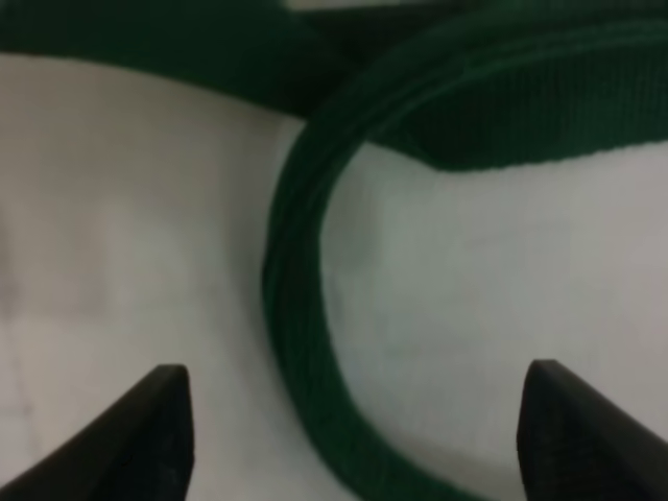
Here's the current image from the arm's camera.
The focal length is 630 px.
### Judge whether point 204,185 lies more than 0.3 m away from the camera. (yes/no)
No.

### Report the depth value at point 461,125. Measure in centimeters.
Approximately 15.2 cm.

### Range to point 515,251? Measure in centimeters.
Approximately 17.2 cm.

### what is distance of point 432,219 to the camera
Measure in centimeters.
Approximately 16.8 cm.

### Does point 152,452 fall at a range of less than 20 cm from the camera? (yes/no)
Yes.

